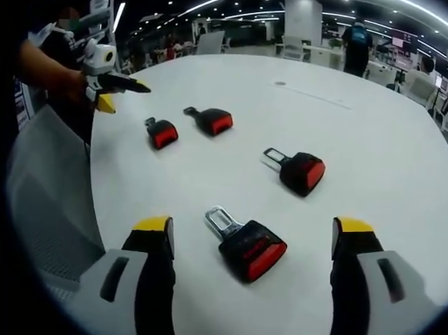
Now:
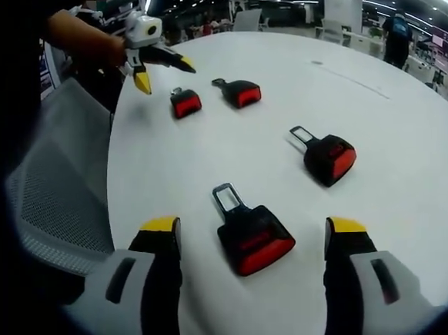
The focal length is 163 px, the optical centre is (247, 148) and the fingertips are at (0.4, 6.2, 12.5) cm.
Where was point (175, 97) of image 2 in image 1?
[152, 128]
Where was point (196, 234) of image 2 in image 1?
[200, 259]
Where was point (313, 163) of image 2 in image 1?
[288, 178]
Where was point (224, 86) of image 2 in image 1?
[197, 115]
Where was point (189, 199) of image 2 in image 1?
[185, 225]
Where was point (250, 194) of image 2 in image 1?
[239, 213]
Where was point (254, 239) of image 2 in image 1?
[252, 248]
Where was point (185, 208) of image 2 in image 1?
[183, 234]
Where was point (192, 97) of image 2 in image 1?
[169, 128]
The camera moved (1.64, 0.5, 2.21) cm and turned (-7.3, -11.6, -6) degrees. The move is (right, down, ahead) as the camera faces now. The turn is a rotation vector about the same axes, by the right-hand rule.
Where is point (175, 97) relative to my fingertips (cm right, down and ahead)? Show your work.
In image 1: (152, 128)
Lens distortion: too large to triangulate
Estimated depth ≈ 27.4 cm
Right of the camera ≈ -13.3 cm
Down from the camera ≈ -9.7 cm
Offset = (right, down, depth) − fingertips = (-13.3, -9.7, 27.4) − (0.4, 6.2, 12.5) = (-13.7, -15.9, 14.9) cm
If I closed now, would that point be between the fingertips? no
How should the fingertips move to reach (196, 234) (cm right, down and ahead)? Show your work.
In image 1: (200, 259)
Lens distortion: too large to triangulate
Estimated depth ≈ 13.4 cm
Right of the camera ≈ -4.8 cm
Down from the camera ≈ 8.2 cm
Offset = (right, down, depth) − fingertips = (-4.8, 8.2, 13.4) − (0.4, 6.2, 12.5) = (-5.2, 2.0, 0.9) cm
If I closed now, would that point be between the fingertips? no
